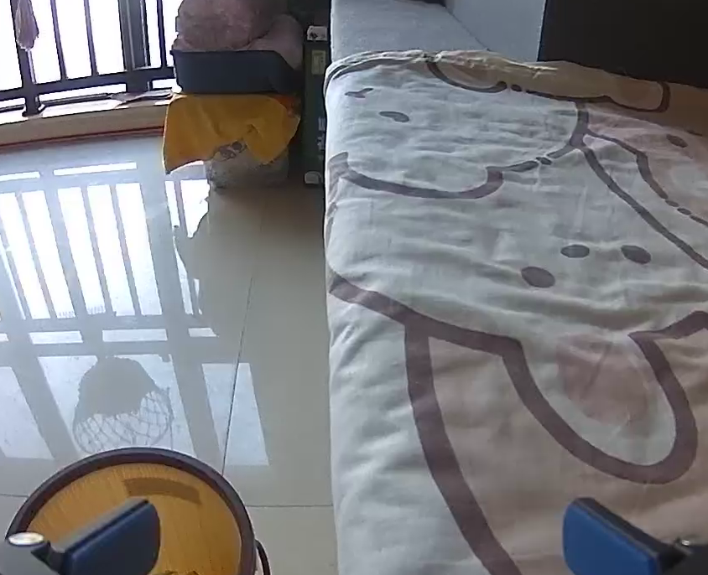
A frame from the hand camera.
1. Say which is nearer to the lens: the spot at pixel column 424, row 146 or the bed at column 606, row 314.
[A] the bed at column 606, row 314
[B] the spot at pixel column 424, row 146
A
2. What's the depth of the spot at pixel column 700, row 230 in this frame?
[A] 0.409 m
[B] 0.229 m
A
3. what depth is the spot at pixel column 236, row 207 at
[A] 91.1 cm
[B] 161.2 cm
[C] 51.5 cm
B
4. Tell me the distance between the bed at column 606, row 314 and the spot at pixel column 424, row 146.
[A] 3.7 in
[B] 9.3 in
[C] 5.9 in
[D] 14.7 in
B
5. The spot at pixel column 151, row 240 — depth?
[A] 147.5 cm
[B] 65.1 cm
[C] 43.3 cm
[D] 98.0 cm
A
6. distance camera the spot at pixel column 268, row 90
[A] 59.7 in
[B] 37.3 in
A
